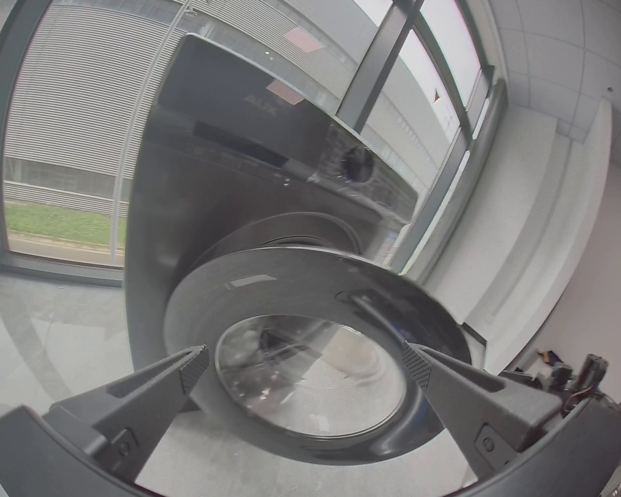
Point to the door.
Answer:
[301,337]

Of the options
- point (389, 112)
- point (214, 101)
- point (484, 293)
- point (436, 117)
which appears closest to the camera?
point (214, 101)

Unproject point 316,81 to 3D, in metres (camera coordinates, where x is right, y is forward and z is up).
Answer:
(0.034, 0.797, 0.783)

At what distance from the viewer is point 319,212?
0.34 meters

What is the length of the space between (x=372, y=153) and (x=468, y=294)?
247.8 centimetres

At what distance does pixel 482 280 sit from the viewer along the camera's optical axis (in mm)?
1891

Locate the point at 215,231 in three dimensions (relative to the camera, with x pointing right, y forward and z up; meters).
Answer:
(-0.125, 0.253, 0.022)

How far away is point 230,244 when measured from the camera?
0.913ft

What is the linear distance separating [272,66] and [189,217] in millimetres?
842

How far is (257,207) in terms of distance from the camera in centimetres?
26.9

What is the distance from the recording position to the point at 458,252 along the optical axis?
2084 millimetres

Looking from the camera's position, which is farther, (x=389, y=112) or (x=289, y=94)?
(x=389, y=112)

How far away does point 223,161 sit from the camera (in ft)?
0.69

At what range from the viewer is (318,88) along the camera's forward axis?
824mm

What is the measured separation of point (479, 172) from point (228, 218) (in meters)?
2.68

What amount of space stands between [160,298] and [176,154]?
203mm

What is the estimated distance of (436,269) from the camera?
226.8cm

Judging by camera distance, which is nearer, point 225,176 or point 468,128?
point 225,176
